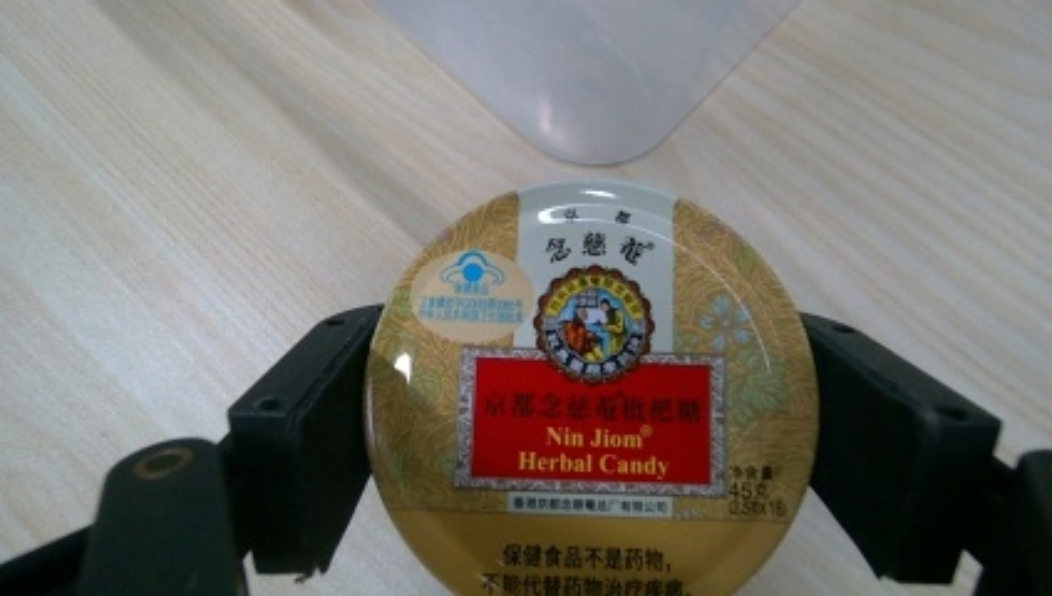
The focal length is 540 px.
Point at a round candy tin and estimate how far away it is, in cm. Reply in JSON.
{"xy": [594, 413], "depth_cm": 7.1}
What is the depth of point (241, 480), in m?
0.062
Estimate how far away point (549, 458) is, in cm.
7.0
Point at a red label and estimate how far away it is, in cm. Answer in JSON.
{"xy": [559, 428], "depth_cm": 7.1}
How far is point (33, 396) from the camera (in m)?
0.147
